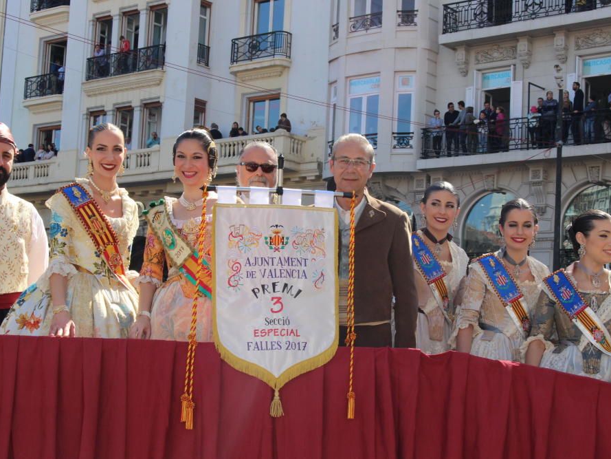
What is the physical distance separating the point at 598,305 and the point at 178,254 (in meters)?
2.62

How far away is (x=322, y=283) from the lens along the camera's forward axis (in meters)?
4.72

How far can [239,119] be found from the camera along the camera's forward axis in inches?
996

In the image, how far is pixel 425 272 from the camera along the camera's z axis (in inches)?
267

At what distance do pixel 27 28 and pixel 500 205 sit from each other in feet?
55.4

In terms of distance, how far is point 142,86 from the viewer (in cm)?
2646

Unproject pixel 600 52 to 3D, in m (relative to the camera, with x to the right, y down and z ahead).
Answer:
(6.46, -3.87, 20.53)

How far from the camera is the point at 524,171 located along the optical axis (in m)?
21.3

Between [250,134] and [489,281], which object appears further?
[250,134]

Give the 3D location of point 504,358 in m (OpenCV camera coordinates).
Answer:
(1.31, 0.85, 6.19)

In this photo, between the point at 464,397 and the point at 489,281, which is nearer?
the point at 464,397

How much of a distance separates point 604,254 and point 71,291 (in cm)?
330

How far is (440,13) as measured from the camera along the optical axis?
23.0 m

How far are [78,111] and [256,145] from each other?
920 inches

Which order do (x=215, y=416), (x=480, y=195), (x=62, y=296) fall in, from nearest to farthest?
(x=215, y=416) → (x=62, y=296) → (x=480, y=195)

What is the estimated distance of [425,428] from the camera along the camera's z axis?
15.4ft

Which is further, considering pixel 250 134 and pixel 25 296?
pixel 250 134

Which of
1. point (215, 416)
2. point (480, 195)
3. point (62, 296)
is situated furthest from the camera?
point (480, 195)

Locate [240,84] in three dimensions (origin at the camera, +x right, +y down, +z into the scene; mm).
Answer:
(-1767, -3906, 25339)

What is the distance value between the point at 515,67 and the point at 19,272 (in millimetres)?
17215

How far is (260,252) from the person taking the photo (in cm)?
467

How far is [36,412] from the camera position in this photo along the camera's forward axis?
4567 millimetres

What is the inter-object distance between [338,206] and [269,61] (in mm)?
19607
